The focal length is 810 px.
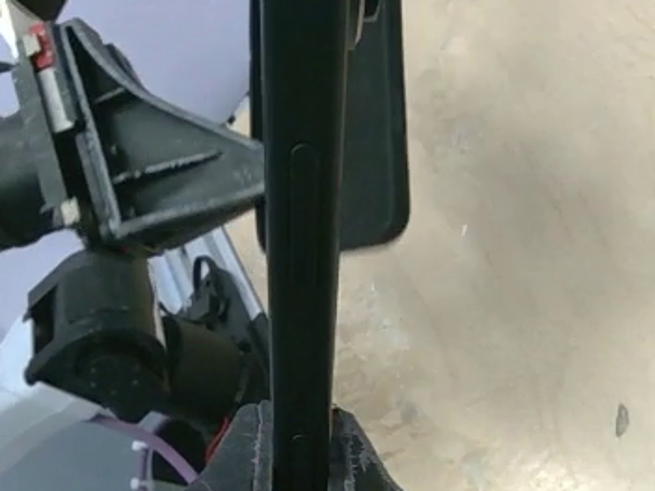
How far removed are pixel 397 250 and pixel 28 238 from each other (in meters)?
0.214

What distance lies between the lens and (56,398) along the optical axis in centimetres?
46.1

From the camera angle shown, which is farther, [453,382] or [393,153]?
[453,382]

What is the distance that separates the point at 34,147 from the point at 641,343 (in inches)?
10.78

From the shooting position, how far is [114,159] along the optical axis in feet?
1.168

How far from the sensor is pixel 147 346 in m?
0.447

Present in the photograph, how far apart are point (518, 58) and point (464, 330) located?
0.530ft

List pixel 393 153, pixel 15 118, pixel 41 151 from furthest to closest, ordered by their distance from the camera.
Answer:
pixel 15 118 → pixel 41 151 → pixel 393 153

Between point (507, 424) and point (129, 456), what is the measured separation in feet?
1.135

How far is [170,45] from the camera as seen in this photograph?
2.322 ft

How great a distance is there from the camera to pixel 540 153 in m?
0.435

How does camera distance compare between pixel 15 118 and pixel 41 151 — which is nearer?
pixel 41 151

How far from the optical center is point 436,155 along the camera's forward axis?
0.494m

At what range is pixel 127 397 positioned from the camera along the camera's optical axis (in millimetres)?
464

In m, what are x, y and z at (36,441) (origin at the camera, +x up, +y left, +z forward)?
(-0.123, 0.183, 0.492)

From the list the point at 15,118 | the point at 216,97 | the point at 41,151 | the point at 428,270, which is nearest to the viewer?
the point at 41,151

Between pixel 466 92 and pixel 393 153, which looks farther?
pixel 466 92

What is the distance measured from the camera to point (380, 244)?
31.4cm

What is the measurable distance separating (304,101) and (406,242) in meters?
0.409

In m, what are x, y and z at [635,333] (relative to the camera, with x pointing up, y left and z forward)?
(-0.039, -0.135, 0.356)

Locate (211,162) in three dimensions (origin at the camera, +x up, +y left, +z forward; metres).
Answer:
(0.035, 0.051, 0.355)

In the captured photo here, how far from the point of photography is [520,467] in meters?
0.371

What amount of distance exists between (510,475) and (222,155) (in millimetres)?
198
